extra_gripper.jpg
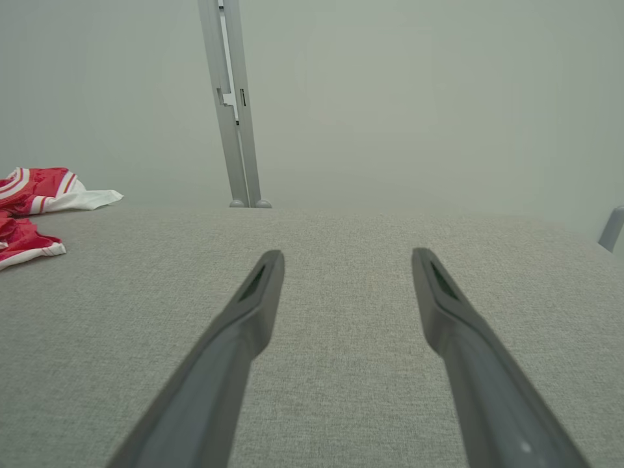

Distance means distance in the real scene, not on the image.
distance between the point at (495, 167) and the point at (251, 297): 0.824 m.
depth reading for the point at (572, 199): 0.768 m.
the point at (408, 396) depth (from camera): 0.210 m.
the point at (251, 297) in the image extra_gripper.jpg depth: 0.088 m.
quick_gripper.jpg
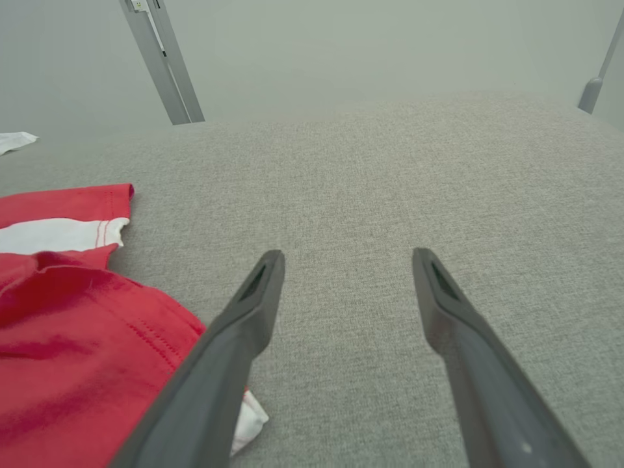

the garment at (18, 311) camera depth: 0.186 m.
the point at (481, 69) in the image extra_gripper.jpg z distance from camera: 0.648 m.
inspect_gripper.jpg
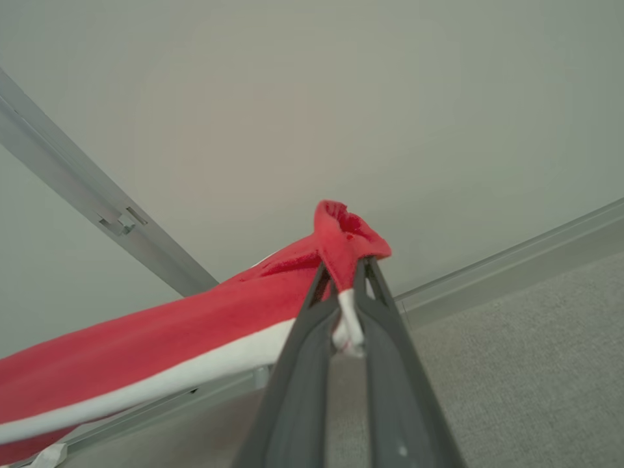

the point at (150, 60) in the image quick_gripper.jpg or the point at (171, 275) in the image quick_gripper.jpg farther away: The point at (150, 60) in the image quick_gripper.jpg.
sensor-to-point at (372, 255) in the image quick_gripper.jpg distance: 0.195 m.
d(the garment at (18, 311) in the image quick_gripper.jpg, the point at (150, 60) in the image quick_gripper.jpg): 0.638 m.
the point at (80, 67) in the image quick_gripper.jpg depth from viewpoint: 0.662 m.
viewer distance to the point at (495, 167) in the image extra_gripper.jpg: 0.746 m.
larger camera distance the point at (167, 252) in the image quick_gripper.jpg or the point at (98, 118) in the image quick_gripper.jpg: The point at (98, 118) in the image quick_gripper.jpg.
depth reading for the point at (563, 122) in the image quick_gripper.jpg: 0.309 m.
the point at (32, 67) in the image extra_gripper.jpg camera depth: 0.735 m.
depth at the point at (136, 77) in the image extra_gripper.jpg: 0.727 m.
